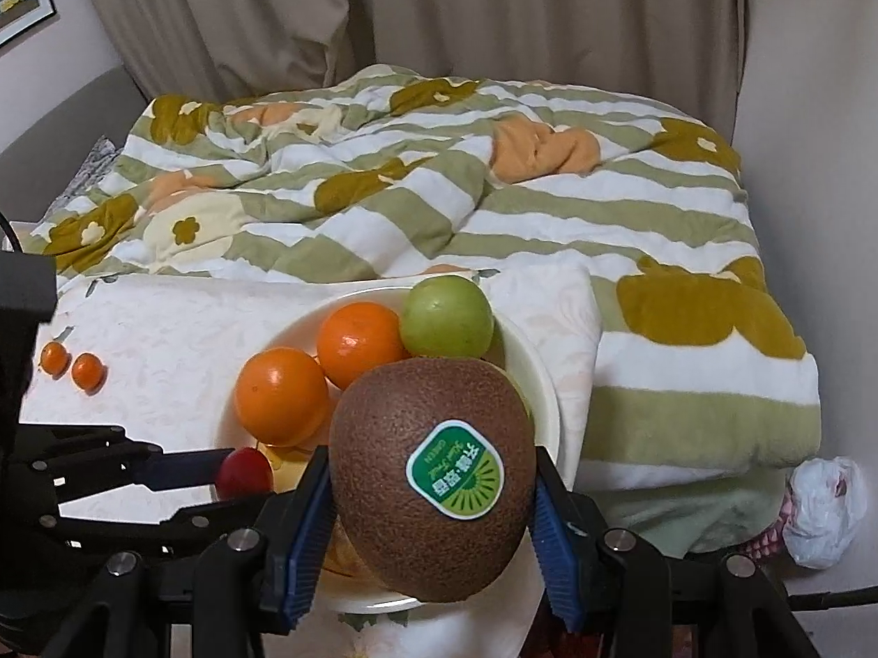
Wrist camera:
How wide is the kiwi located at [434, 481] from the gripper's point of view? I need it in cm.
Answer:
4.8 centimetres
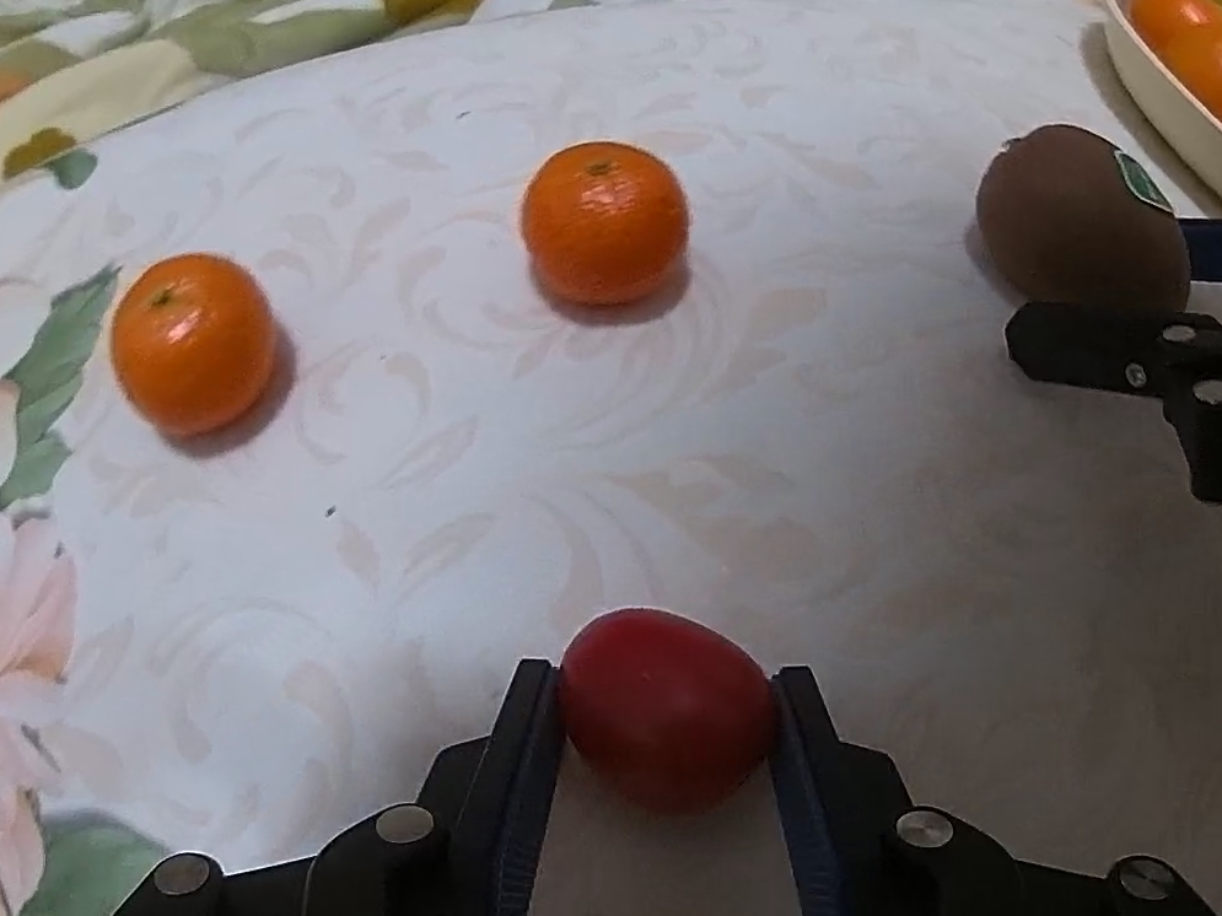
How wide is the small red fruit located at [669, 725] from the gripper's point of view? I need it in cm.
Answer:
3.4 centimetres
